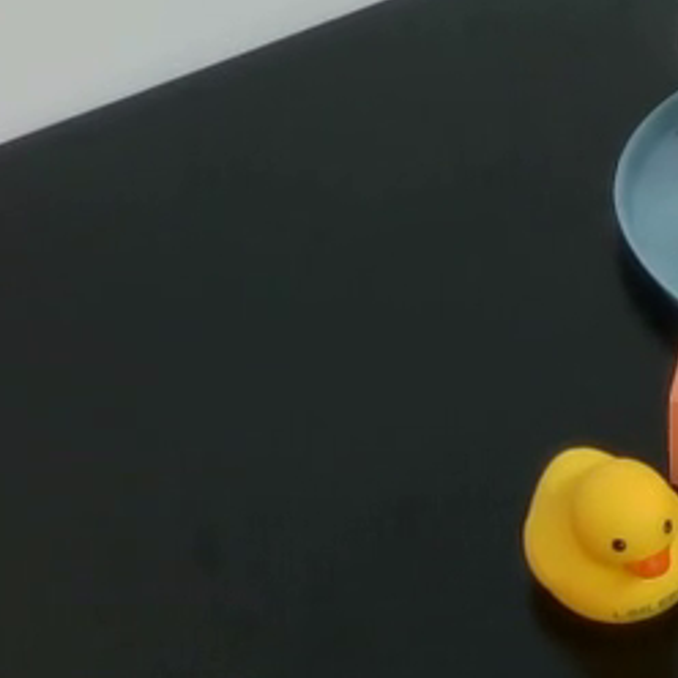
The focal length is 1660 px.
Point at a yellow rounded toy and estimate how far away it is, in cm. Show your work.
Location: (605, 526)
Opposite edges: (589, 615), (634, 460)
Size in pixels = sqrt((634 - 589)^2 + (615 - 460)^2) = 161 px
Actual size: about 4.1 cm
Depth = focal length * actual size / size in pixels = 1660 * 4.1 / 161 = 42.3 cm
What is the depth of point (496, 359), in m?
0.516
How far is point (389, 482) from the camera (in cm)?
47.7
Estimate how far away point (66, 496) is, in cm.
48.2
